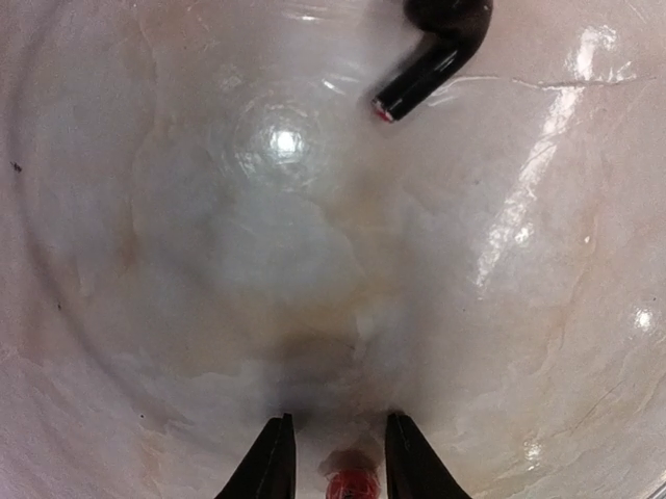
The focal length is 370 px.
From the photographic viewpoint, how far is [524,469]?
0.099 m

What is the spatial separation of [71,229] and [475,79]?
0.342ft

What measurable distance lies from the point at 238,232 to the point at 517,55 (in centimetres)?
6.9

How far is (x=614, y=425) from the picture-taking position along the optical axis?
0.090 metres

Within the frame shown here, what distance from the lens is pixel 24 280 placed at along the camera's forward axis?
0.301ft

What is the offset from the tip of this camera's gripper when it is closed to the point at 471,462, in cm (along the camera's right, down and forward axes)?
(4.3, 1.7, 0.4)

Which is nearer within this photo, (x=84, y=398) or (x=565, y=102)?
(x=565, y=102)

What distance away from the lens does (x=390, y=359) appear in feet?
0.281

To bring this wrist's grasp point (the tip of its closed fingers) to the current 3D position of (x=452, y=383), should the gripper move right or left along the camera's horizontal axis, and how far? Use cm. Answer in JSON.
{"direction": "right", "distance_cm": 2.9}

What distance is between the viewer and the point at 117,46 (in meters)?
0.065

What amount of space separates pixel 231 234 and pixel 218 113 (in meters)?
0.026

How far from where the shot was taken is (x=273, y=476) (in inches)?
2.72

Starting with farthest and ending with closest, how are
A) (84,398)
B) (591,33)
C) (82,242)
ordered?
(84,398), (82,242), (591,33)

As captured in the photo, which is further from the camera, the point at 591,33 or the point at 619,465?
the point at 619,465

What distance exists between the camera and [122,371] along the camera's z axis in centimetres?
9.9

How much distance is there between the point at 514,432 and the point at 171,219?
4.39 inches

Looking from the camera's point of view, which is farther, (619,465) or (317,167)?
(619,465)

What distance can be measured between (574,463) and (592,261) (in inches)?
3.27

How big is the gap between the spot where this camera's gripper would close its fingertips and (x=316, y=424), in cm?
0.7

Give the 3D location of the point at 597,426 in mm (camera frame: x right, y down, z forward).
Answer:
(88, 59, 90)

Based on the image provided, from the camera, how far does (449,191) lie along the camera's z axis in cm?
7.0

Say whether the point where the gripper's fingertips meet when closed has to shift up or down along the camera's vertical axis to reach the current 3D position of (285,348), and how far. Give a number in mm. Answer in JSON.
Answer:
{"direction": "up", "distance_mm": 26}

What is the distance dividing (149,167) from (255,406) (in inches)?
2.74

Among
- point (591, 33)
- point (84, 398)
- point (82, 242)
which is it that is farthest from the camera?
point (84, 398)

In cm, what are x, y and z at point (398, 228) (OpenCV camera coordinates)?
(1.3, -0.4, 7.4)

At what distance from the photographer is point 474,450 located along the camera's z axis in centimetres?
9.6

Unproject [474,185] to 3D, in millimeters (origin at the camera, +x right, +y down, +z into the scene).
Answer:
(28, -13, 69)
